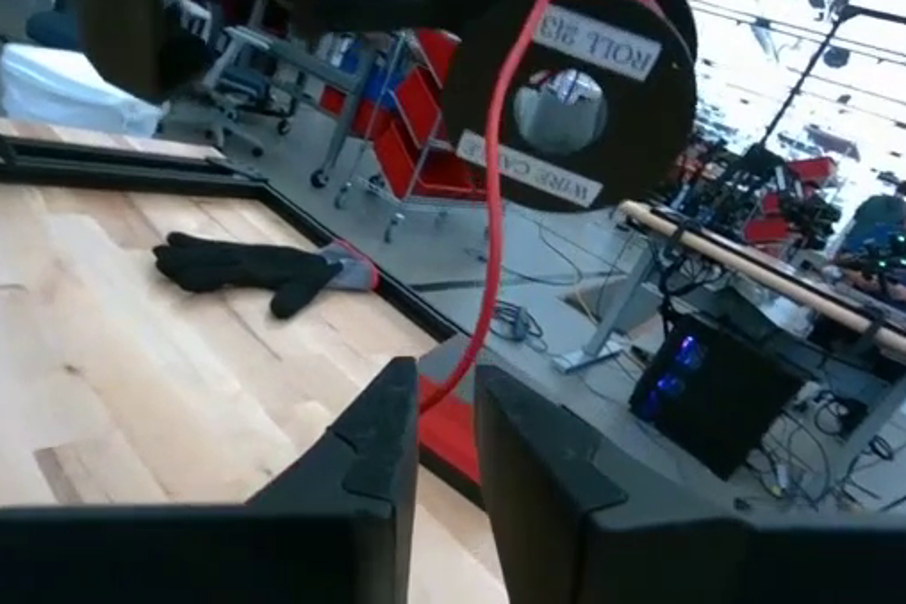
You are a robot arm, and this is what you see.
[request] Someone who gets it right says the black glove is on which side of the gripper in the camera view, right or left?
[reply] Left.
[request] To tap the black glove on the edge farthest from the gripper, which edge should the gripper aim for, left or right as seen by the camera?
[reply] Left.
